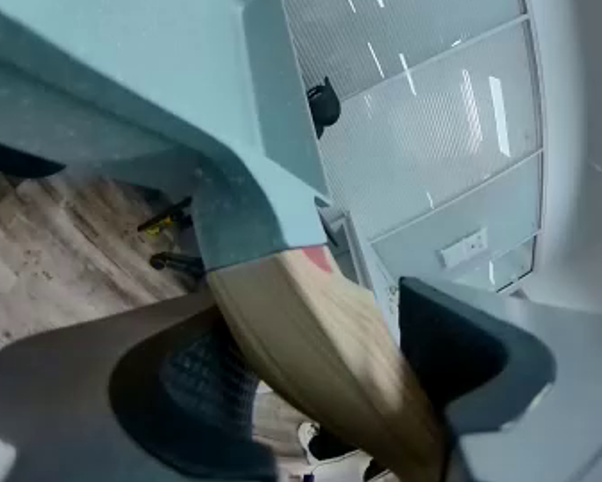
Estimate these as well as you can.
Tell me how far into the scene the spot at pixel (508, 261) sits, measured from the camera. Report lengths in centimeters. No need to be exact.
Roughly 266 centimeters.
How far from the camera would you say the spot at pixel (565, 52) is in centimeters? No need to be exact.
Roughly 103 centimeters.
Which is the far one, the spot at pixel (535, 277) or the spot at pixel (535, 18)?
The spot at pixel (535, 277).
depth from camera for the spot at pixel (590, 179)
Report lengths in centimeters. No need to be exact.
Roughly 188 centimeters.
